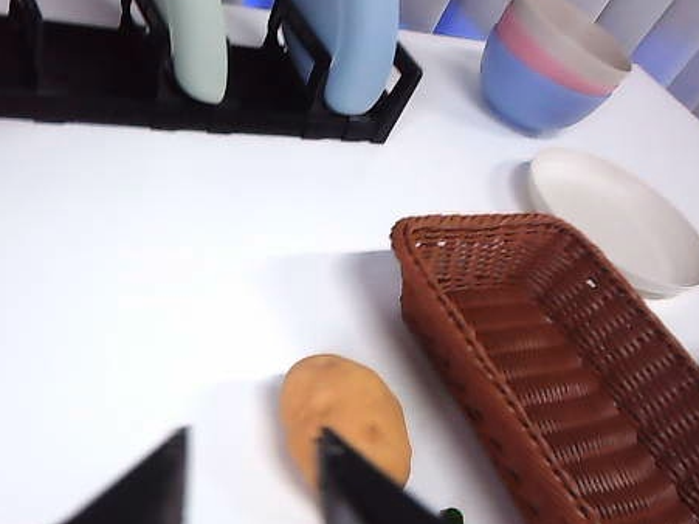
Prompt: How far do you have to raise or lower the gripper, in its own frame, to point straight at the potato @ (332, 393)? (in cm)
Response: Down 9.7 centimetres.

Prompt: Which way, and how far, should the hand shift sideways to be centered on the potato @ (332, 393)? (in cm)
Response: Right 4.1 centimetres.

